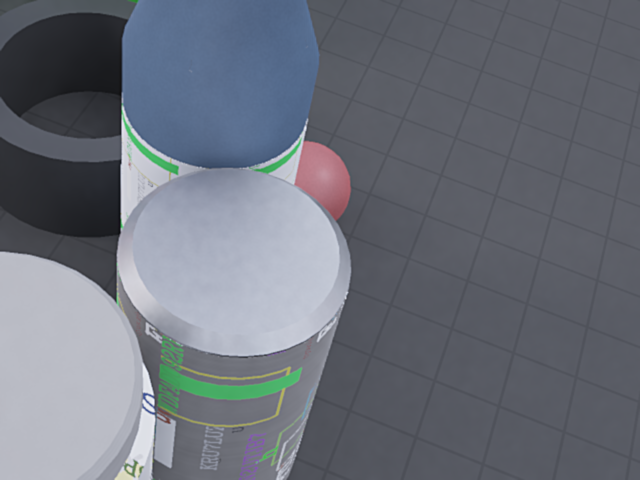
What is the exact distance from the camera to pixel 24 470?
208mm

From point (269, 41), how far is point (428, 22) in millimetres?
287

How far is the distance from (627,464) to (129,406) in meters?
0.246

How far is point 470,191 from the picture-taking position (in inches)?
18.65

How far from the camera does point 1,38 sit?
1.372 feet

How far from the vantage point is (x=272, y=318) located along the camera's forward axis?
0.265 metres

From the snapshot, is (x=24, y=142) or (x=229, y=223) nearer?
(x=229, y=223)

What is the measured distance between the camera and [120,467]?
0.224 m

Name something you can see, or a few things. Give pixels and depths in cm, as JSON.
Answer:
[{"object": "can", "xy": [231, 318], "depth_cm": 26.3}]

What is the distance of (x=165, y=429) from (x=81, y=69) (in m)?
0.221

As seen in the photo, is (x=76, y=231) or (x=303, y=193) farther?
(x=76, y=231)

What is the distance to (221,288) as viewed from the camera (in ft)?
0.880

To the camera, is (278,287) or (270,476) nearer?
(278,287)

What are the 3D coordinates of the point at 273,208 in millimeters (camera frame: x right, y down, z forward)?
(-14, -9, 288)

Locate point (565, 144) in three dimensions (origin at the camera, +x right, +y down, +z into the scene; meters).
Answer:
(0.125, -0.049, 0.504)

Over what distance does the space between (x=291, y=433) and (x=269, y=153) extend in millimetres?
90

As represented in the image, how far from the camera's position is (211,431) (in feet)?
0.964

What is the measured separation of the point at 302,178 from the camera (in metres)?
0.412
